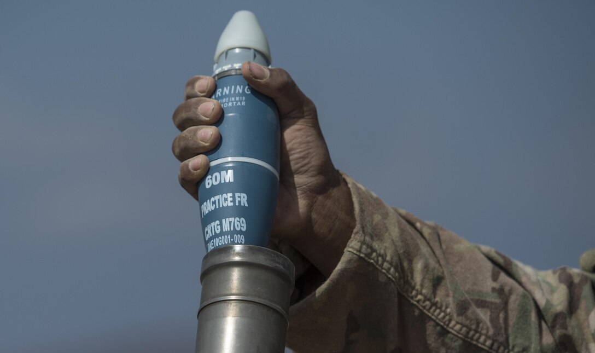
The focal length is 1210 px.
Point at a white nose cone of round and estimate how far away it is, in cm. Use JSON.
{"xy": [243, 35], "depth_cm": 89.3}
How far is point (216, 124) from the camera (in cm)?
86.5
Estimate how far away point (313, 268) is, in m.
1.034
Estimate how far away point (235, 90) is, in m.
0.866
